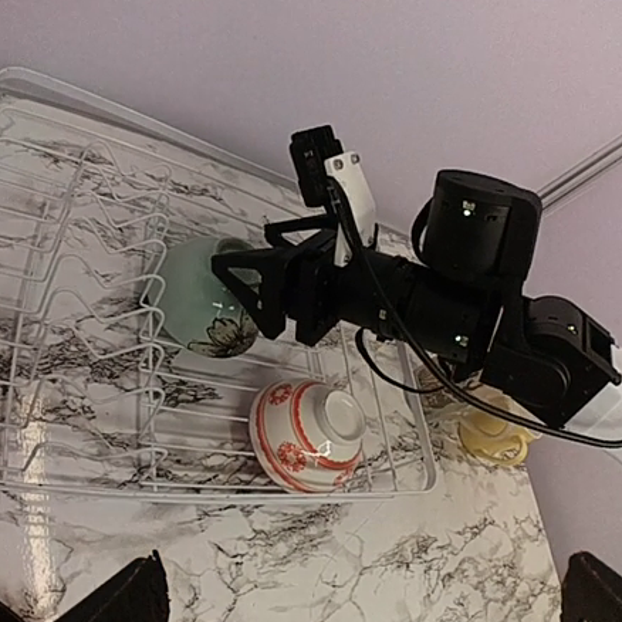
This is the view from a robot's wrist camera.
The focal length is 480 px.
> Splitting the image down the middle, would the right piece hold more or less of the dish rack at (x=44, y=381) than the left piece?
Options: more | less
less
> Which side of the frame, left or right, is free of the dish rack at (x=44, y=381)?
Options: right | left
right
